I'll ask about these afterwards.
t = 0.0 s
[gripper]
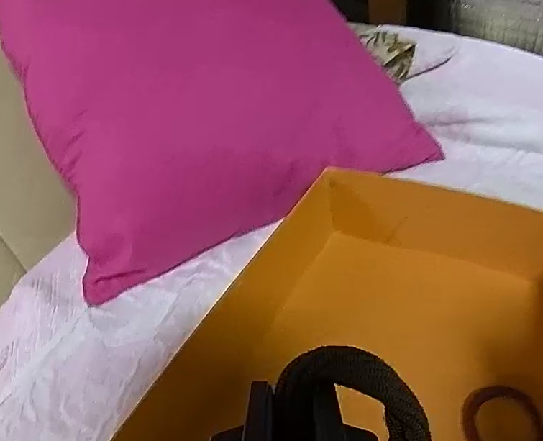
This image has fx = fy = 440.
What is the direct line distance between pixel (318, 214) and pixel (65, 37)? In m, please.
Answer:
0.253 m
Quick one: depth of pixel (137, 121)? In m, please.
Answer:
0.315 m
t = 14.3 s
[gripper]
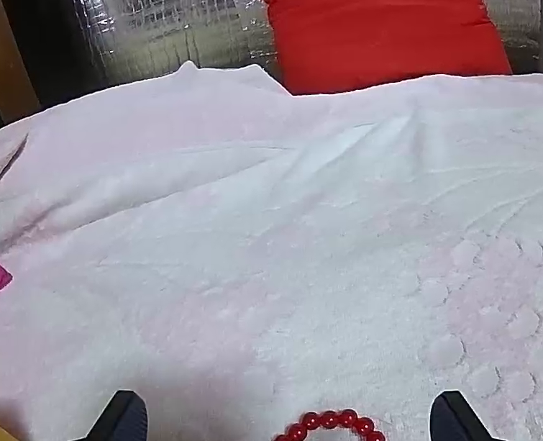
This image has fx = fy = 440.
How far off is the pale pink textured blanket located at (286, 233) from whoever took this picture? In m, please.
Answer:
0.325 m
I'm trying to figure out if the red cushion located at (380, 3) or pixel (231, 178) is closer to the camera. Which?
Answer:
Pixel (231, 178)
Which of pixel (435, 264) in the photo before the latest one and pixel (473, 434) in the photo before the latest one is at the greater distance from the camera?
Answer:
Pixel (435, 264) in the photo before the latest one
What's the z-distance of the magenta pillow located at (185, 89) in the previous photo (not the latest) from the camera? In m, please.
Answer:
0.334 m
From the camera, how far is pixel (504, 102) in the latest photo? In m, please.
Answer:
0.467 m
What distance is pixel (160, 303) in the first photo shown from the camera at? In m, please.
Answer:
0.320 m
